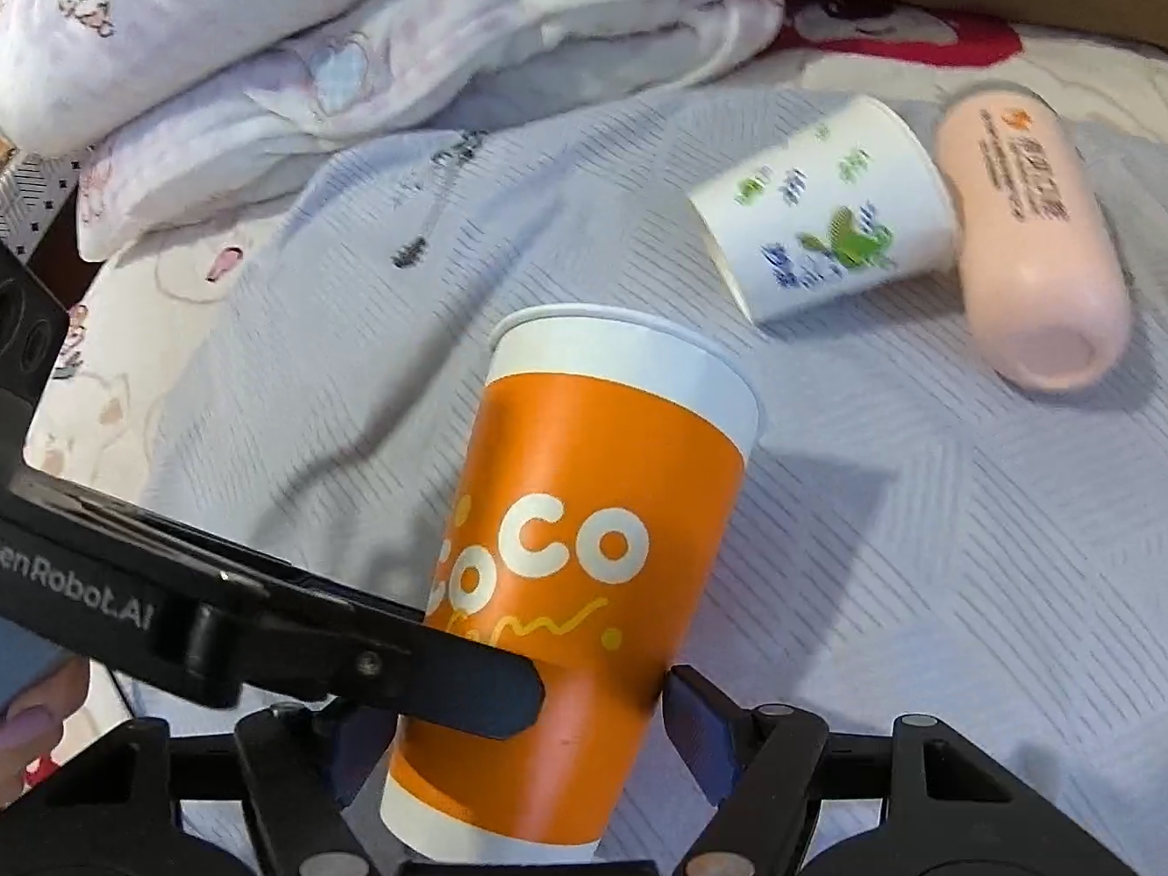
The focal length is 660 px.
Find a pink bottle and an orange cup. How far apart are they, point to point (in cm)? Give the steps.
Pink bottle: at (1047, 299), depth ≈ 13.3 cm
Orange cup: at (618, 426), depth ≈ 12.5 cm
Gap across the image ≈ 13.9 cm
Depth gap = 13.3 - 12.5 = 0.8 cm
Total distance = √(gap across the image² + depth gap²) = √(13.9² + 0.8²) = 13.9 cm
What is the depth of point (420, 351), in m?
0.287
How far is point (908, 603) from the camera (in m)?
0.169
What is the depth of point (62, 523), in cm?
7.7
